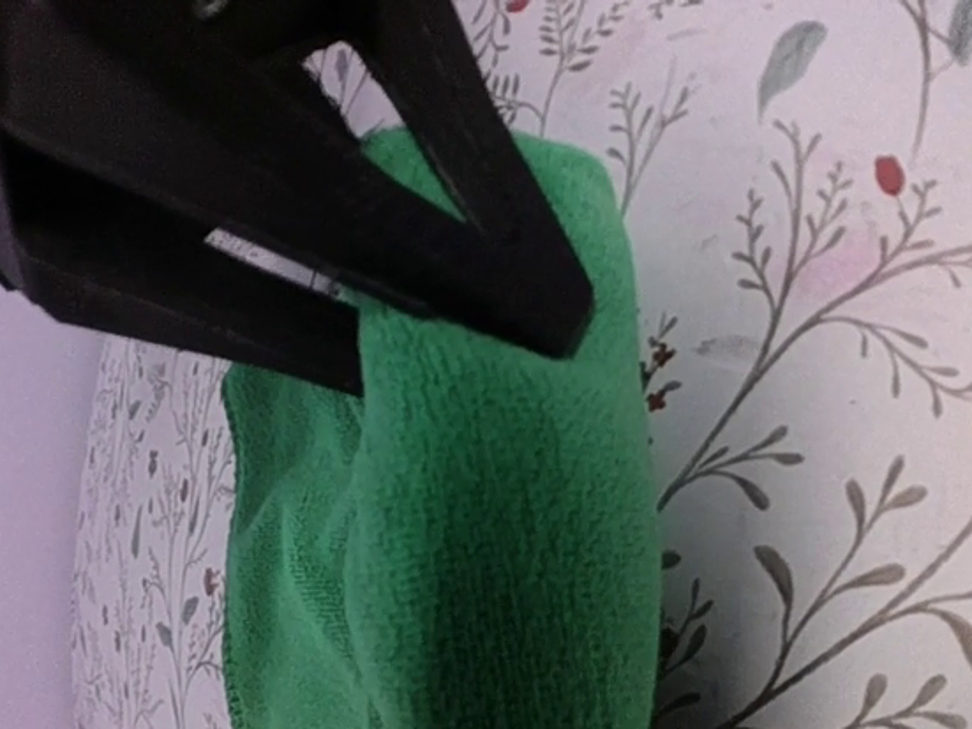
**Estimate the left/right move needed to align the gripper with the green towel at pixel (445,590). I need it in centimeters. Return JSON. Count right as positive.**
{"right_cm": -0.9}

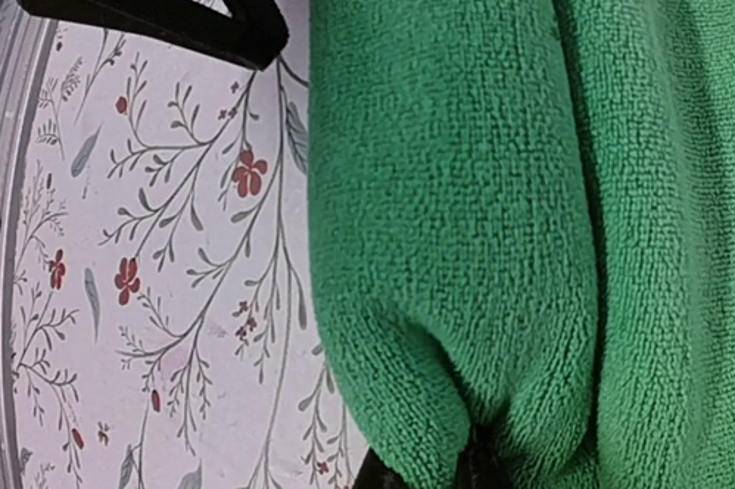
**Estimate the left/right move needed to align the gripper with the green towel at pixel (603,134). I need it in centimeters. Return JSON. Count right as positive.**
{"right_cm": 3.0}

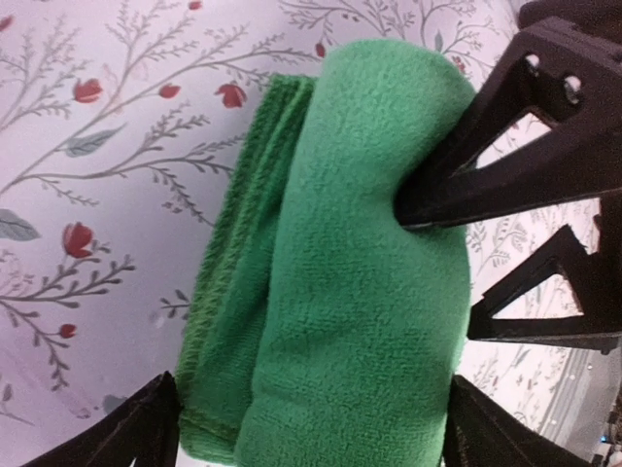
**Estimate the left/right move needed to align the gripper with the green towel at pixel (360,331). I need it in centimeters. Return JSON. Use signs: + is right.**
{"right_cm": 1.3}

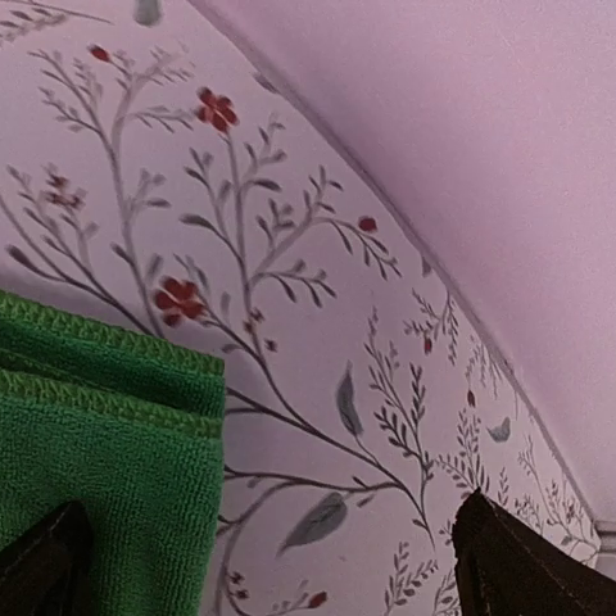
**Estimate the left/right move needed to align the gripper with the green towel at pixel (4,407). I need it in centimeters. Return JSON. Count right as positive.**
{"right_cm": -6.0}

